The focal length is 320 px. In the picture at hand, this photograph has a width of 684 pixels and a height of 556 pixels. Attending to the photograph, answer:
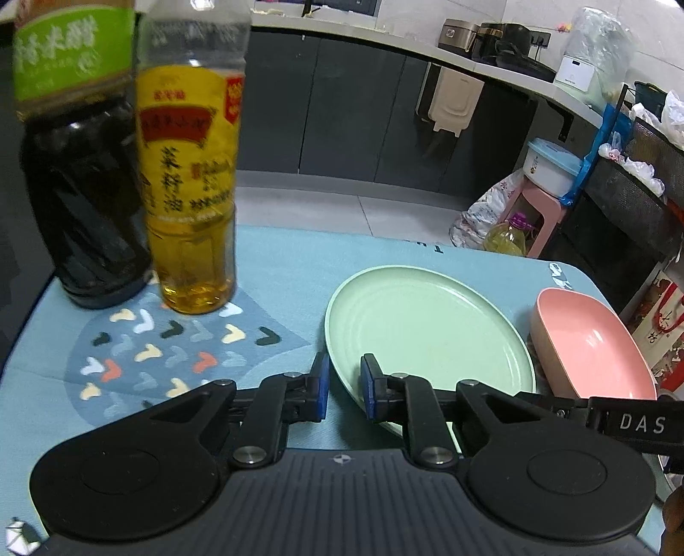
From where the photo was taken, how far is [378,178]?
135.1 centimetres

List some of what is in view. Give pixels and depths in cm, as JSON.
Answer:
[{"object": "dark bottle", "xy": [81, 193], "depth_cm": 12.0}, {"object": "round pale-green plate", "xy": [428, 334], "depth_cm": 19.7}, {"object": "pink square bowl", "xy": [594, 347], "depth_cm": 22.5}, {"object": "yellow oil bottle", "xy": [193, 193], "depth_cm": 13.2}, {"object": "pink stool", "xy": [549, 225], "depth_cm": 84.7}]

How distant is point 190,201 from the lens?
134 millimetres

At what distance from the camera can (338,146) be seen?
4.008 ft

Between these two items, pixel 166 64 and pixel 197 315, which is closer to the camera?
pixel 166 64

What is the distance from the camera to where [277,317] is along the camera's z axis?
19.6 centimetres

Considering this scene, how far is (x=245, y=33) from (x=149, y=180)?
80mm

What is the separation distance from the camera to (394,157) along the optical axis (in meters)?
1.284

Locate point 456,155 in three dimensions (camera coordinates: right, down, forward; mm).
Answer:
(513, -587, 1287)

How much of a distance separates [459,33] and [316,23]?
0.753 metres

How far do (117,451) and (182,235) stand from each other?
117mm

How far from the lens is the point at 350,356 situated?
169 millimetres

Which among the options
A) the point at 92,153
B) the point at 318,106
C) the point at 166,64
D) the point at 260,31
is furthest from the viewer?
the point at 318,106

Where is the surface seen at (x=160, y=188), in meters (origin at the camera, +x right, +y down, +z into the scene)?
(-0.084, -0.045, 0.126)

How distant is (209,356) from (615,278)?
0.971 meters

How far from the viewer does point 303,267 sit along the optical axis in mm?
235

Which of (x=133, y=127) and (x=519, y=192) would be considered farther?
(x=519, y=192)

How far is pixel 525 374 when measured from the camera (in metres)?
0.176
